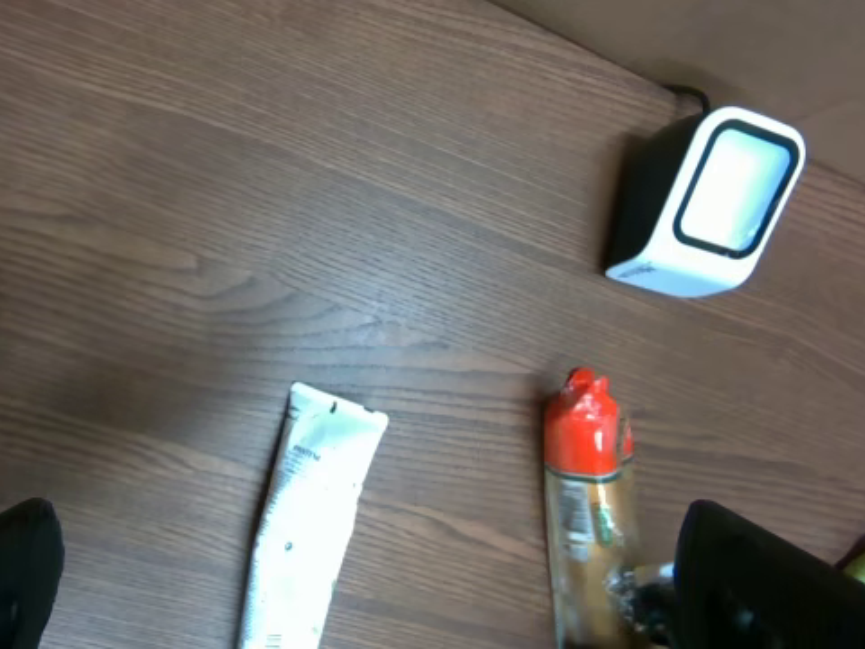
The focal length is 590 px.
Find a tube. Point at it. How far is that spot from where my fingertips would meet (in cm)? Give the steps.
Where the fingertips would meet: at (354, 534), depth ≈ 9.5 cm
Tube: at (330, 438), depth ≈ 39.0 cm
Forward = object depth − fingertip depth = 39.0 − 9.5 = 29.5 cm
Right of the fingertips ≈ -1.9 cm
Down from the fingertips ≈ 4.1 cm
Straight-line distance = √(forward² + right² + down²) = √(29.5² + (-1.9)² + 4.1²) = 29.8 cm
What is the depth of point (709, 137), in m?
0.379
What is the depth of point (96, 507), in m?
0.374
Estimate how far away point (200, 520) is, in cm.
38.9
